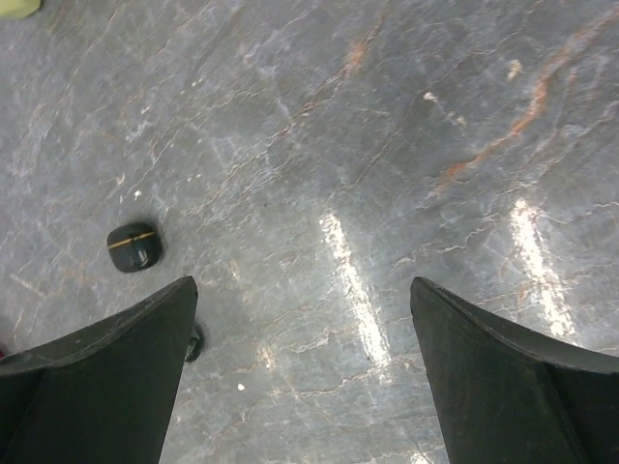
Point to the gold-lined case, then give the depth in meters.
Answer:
[133, 246], 0.335 meters

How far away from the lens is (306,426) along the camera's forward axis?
325mm

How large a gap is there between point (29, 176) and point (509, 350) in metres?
0.491

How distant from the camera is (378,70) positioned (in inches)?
9.66

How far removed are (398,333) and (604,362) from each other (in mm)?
212

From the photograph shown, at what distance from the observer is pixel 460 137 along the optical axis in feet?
0.766

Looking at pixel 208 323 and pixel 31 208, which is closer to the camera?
pixel 208 323

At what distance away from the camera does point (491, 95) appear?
0.222 m

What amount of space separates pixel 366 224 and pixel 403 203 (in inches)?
1.20

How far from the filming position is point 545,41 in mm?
207

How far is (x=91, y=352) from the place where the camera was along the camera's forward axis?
3.09 inches

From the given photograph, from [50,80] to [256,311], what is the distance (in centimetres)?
30.7

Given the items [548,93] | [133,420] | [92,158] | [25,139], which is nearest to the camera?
[133,420]

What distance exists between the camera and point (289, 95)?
0.273 meters

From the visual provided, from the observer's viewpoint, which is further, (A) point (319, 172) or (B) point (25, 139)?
(B) point (25, 139)

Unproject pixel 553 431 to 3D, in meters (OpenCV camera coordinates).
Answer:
(0.042, 0.034, 0.064)

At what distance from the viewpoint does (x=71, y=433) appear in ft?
0.230

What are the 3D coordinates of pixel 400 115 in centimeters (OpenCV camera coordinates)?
(6.1, -7.6, 24.5)
